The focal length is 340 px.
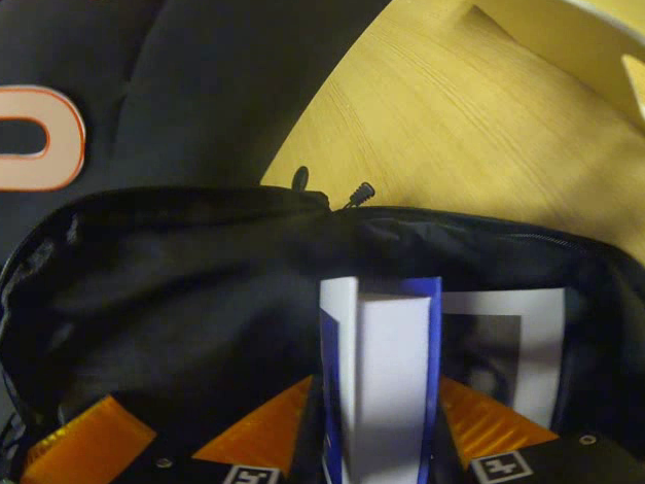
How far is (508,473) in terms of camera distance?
51mm

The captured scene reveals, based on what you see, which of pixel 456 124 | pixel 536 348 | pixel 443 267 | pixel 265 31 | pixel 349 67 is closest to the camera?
pixel 536 348

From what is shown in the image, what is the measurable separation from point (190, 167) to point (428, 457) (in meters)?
0.619

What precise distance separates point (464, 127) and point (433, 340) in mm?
261

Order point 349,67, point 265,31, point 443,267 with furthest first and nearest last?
point 349,67 > point 265,31 > point 443,267

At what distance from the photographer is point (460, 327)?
21.0 cm

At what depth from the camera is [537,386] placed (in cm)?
15.5

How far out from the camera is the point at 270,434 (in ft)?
0.299

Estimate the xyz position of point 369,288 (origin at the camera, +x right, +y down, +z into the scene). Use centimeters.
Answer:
(1.6, 1.8, 10.9)

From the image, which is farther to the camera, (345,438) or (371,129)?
(371,129)

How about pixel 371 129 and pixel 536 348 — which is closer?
pixel 536 348

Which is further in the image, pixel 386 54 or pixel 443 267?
pixel 386 54

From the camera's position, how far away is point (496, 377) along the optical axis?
0.179m

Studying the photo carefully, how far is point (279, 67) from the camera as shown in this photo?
1.475ft

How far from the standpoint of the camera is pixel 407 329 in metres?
0.099

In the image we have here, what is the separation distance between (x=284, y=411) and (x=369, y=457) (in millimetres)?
37

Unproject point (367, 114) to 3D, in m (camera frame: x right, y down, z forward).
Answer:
(0.057, -0.191, 0.407)

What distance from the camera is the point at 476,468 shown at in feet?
0.188

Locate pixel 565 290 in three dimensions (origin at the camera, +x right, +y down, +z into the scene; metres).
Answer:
(0.151, 0.035, 0.165)

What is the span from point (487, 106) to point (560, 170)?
103 mm

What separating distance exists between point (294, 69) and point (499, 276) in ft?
1.500

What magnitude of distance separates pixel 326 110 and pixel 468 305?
422 mm

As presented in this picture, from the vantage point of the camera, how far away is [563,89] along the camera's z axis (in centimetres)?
18.9
